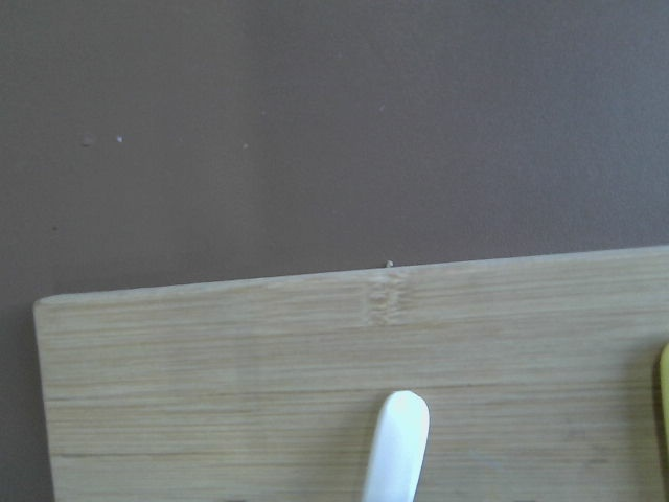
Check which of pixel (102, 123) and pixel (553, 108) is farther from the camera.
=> That's pixel (102, 123).
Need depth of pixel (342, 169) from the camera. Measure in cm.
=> Depth: 18.9cm.
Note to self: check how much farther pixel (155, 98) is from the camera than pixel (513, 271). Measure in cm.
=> That's about 3.6cm.
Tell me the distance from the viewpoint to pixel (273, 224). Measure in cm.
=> It's 19.5cm away.
